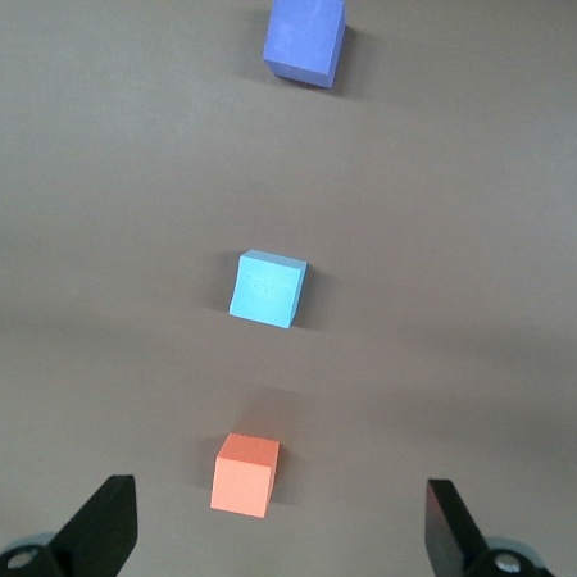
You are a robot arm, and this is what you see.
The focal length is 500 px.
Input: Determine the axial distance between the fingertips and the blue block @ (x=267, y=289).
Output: 327 millimetres
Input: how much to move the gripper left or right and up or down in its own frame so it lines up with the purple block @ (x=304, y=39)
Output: 1 millimetre to the right, 262 millimetres up
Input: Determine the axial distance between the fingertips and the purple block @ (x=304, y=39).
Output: 296 millimetres
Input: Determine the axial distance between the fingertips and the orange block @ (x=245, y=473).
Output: 354 millimetres
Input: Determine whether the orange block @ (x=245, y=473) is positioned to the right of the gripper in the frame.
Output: no
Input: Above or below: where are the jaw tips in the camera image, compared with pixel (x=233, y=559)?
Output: above
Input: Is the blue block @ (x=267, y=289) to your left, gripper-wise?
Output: yes
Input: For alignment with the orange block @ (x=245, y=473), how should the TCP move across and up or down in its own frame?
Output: 65 millimetres left, 159 millimetres down
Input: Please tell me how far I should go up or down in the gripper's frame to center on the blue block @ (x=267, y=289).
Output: 42 millimetres up
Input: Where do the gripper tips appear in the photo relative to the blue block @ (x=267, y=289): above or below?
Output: below
